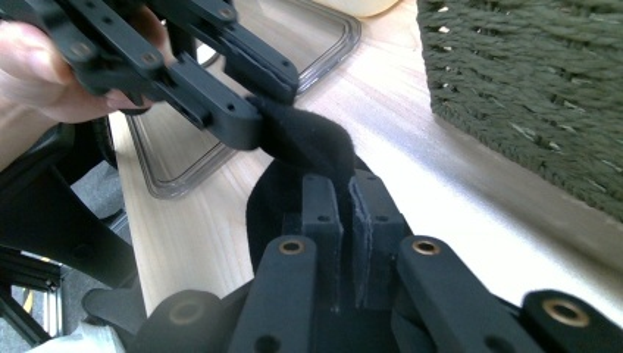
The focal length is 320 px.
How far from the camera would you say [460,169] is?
154mm

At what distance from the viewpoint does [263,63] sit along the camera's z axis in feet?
0.426

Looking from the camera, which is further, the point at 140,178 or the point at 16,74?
the point at 140,178

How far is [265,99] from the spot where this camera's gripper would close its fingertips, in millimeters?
55

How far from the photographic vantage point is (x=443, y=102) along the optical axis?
162 mm

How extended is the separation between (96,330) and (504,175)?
35.6 cm

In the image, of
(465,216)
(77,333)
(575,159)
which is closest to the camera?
(575,159)

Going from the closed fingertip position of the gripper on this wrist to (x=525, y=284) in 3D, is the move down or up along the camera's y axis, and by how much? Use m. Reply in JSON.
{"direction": "down", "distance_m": 0.033}

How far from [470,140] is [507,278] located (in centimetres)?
6.9

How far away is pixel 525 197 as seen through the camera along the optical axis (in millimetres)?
136

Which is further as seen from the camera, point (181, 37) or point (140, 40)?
point (181, 37)

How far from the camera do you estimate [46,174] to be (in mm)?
336

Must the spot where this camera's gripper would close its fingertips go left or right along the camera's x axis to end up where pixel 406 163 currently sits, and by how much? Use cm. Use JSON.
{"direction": "right", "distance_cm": 4.2}

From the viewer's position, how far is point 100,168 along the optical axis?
1.668 meters

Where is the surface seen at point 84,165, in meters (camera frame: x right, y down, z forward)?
(-0.988, -0.047, 1.385)

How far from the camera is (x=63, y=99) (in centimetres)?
19.0

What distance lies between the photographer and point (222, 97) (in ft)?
0.379

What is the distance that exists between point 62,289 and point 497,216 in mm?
1672

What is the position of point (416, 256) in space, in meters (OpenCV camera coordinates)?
(0.022, 0.017, 0.067)

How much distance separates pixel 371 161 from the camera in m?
0.178

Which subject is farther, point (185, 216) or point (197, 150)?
point (197, 150)

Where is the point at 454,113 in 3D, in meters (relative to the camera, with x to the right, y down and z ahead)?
(0.073, -0.031, 0.160)

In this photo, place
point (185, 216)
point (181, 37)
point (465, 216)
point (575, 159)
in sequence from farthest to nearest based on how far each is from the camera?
point (185, 216)
point (181, 37)
point (465, 216)
point (575, 159)

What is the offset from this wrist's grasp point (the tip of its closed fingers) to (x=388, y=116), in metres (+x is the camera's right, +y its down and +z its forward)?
(0.038, -0.043, 0.077)

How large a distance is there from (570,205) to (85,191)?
1.939m

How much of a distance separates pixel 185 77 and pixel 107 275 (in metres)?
0.436

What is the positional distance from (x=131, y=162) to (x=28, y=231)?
0.623ft
